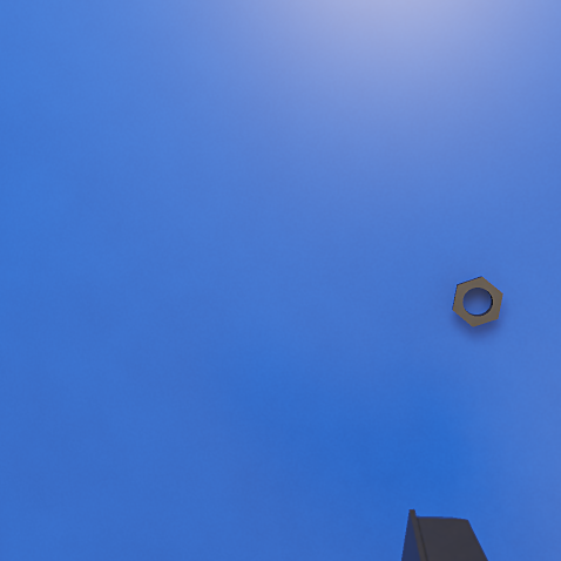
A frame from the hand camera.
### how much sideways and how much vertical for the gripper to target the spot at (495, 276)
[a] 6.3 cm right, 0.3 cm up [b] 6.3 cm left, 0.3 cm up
a

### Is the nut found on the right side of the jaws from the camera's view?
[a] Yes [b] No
a

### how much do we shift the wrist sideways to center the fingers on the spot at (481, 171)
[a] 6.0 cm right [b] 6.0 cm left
a

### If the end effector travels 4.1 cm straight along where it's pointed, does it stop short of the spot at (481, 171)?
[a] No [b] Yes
b

